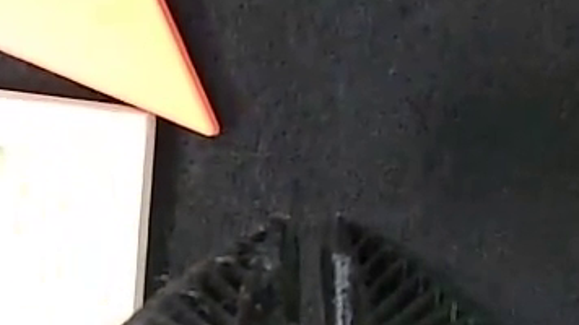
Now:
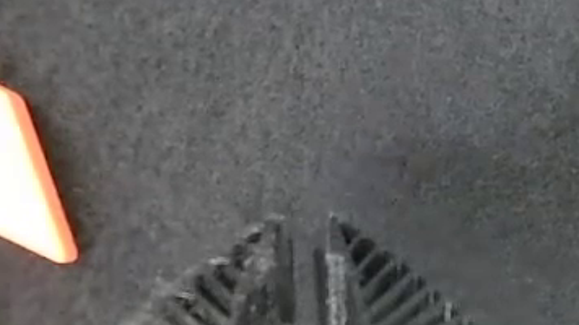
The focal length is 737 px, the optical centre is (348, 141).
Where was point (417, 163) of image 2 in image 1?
out of view
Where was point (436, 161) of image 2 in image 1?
out of view
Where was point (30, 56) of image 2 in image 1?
out of view
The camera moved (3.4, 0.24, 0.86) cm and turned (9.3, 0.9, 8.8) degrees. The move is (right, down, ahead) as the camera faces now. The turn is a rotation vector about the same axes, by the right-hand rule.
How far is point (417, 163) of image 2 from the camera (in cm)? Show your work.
Same point in image 1: out of view, so can't triangulate
Depth ≈ 15.7 cm
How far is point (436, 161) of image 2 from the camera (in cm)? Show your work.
Same point in image 1: out of view, so can't triangulate
Depth ≈ 15.8 cm
